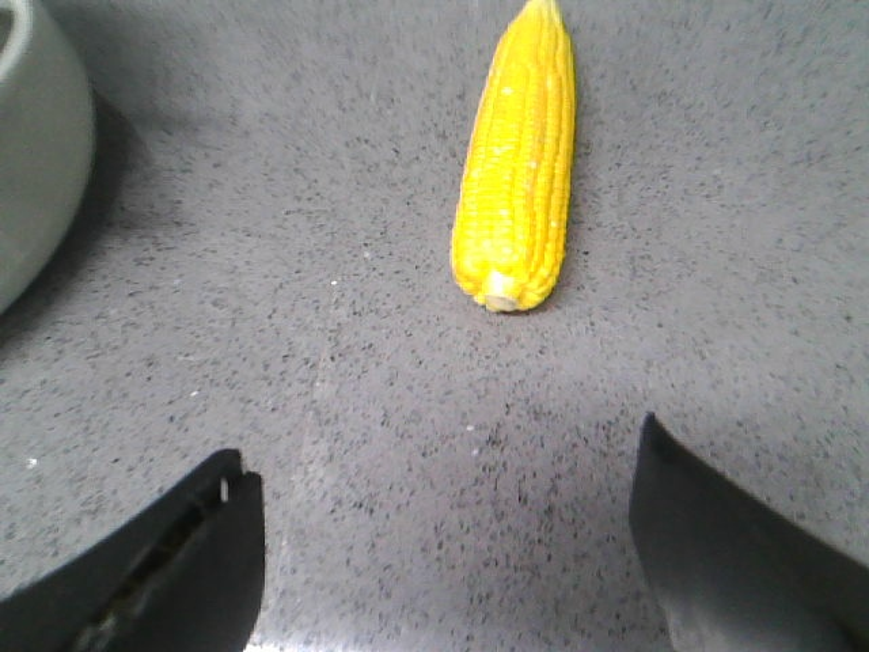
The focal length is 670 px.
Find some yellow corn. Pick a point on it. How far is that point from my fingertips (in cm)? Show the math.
Where the fingertips would meet: pixel (447, 493), depth ≈ 11.7 cm
Yellow corn: pixel (511, 213), depth ≈ 28.3 cm
Ahead = object depth − fingertip depth = 28.3 − 11.7 = 16.6 cm
Right of the fingertips ≈ 3.1 cm
Down from the fingertips ≈ -7.3 cm
Straight-line distance = √(ahead² + right² + down²) = √(16.6² + 3.1² + (-7.3)²) = 18.4 cm
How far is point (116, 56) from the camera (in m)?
0.393
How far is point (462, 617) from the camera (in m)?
0.266
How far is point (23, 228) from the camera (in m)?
0.291
